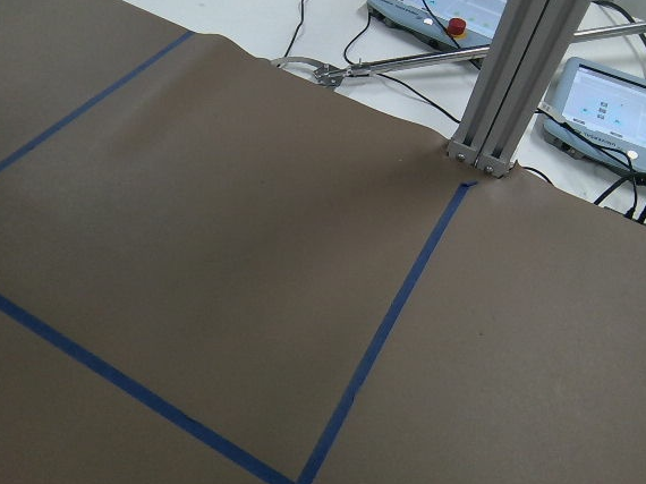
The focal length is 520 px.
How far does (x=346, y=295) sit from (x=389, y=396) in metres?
0.095

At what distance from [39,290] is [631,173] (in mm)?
653

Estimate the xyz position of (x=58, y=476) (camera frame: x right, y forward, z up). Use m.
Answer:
(-0.178, 0.354, -0.158)

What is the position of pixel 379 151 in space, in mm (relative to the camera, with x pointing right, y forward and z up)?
(61, 570, 99)

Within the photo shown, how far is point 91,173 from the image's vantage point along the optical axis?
517 mm

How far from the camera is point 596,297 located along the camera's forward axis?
479 mm

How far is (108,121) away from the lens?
56.3 centimetres

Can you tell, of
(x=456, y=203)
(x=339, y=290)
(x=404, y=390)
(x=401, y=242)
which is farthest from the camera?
(x=456, y=203)

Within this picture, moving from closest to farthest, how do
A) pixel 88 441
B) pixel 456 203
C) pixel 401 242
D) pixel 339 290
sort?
pixel 88 441, pixel 339 290, pixel 401 242, pixel 456 203

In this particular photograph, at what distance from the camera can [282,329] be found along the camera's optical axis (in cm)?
43.4

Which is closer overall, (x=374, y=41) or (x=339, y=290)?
(x=339, y=290)

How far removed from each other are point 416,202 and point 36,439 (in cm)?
38.0

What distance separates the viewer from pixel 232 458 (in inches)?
14.56

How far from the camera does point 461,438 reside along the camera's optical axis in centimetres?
39.2

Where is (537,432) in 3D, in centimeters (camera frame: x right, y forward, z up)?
(16.5, 39.9, -14.6)

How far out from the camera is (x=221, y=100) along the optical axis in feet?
1.963

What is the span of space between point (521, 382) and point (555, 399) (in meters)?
0.029

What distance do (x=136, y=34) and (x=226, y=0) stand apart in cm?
31.3

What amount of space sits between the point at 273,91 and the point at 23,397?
1.326 ft

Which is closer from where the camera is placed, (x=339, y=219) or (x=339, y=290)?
(x=339, y=290)

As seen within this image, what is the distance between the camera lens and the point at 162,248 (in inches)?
18.56

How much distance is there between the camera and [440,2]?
91.8cm

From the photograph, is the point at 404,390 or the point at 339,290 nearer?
the point at 404,390
